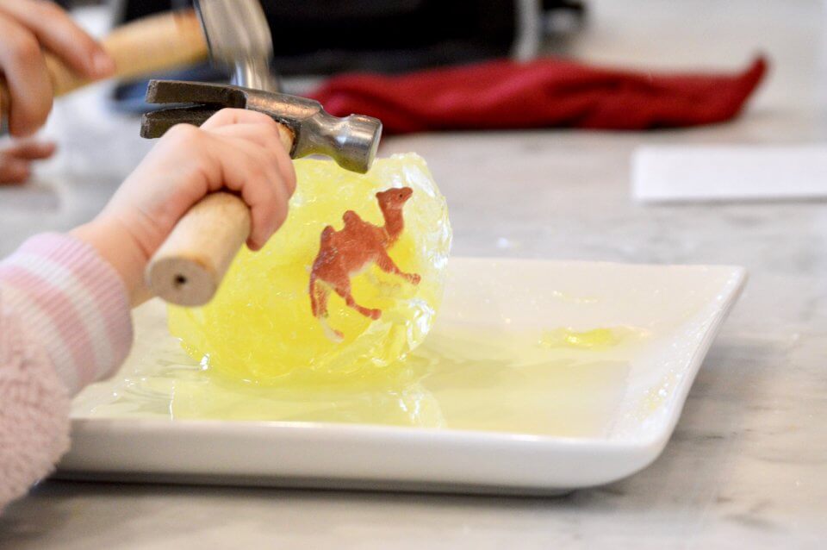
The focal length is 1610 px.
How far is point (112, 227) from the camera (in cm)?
59.3
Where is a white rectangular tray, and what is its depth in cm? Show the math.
Location: (451, 403)
Edges: (64, 459), (710, 340)
Apparent size = sqrt((710 - 64)**2 + (459 - 340)**2) = 657 px
Physical size ~ 26.1 cm
Distance from the camera = focal length * physical size / apparent size = 1610 * 26.1 / 657 = 64.0 cm
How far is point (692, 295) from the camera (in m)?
0.731
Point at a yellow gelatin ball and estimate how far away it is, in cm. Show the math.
Location: (332, 278)
Edges: (208, 366), (443, 198)
Apparent size = sqrt((443 - 208)**2 + (366 - 198)**2) = 289 px
Physical size ~ 12.3 cm
Distance from the camera = focal length * physical size / apparent size = 1610 * 12.3 / 289 = 68.5 cm
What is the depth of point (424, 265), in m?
0.695
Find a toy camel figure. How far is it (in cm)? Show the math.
Location: (357, 256)
Edges: (315, 316), (407, 187)
Apparent size = sqrt((407 - 315)**2 + (316 - 187)**2) = 158 px
Physical size ~ 6.6 cm
Distance from the camera = focal length * physical size / apparent size = 1610 * 6.6 / 158 = 67.3 cm
